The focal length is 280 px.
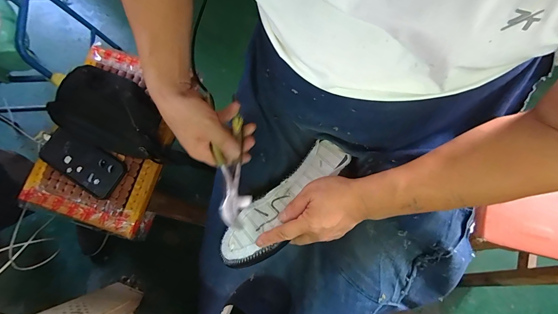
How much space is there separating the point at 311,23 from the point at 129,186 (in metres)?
0.452

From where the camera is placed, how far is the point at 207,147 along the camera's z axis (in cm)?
37.5

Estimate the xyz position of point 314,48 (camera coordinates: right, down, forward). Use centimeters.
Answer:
(3.6, -11.1, 28.4)

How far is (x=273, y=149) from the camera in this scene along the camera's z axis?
0.443 m

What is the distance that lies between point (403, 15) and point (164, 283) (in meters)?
1.067

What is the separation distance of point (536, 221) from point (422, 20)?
0.461 meters

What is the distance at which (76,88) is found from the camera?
0.538 m

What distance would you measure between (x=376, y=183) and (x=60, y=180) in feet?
1.922

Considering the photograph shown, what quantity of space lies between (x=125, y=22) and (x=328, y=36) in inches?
54.88

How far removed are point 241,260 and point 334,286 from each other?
5.98 inches

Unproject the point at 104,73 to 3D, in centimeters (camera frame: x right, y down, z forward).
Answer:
(-34.0, -16.3, 53.9)

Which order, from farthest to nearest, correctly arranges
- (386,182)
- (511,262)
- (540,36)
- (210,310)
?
(511,262), (210,310), (386,182), (540,36)

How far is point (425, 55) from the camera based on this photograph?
229mm

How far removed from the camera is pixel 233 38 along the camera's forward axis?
114.6 cm

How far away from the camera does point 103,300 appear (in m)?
0.746

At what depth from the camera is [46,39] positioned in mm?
1248

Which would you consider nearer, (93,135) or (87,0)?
(93,135)

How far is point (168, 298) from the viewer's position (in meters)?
0.948

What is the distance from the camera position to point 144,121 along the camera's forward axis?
1.669 ft

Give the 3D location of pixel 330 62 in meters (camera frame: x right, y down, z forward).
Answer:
(0.052, -0.096, 0.284)

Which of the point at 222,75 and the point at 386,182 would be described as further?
the point at 222,75

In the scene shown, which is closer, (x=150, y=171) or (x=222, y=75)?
(x=150, y=171)

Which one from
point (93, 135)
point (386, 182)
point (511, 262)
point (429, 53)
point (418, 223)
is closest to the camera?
point (429, 53)
